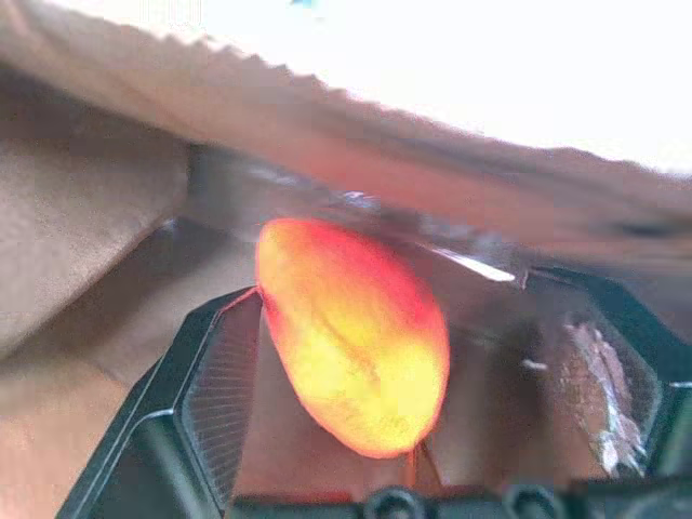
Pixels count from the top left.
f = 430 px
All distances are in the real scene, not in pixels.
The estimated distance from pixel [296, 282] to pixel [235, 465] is 40 mm.
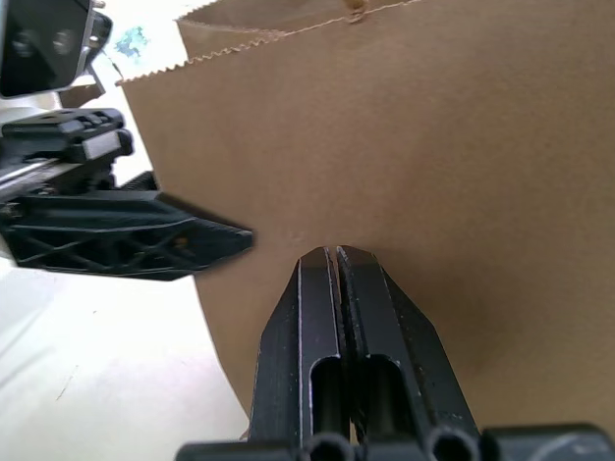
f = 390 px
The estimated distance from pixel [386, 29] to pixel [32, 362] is 282 mm.
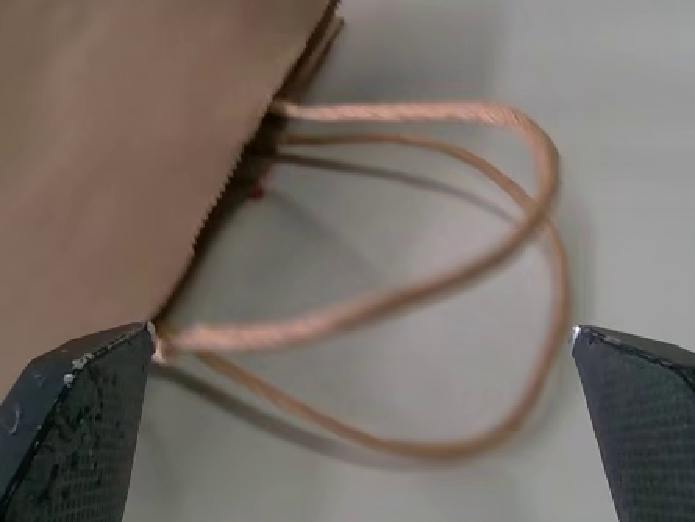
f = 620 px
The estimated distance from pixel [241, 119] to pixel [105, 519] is 134 mm.
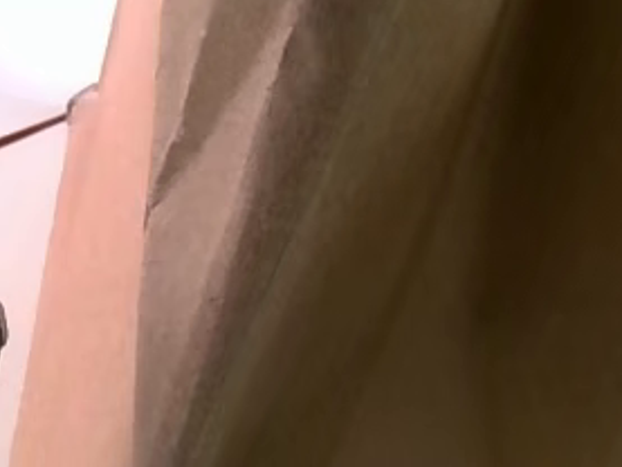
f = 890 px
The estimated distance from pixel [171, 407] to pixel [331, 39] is 31 mm.
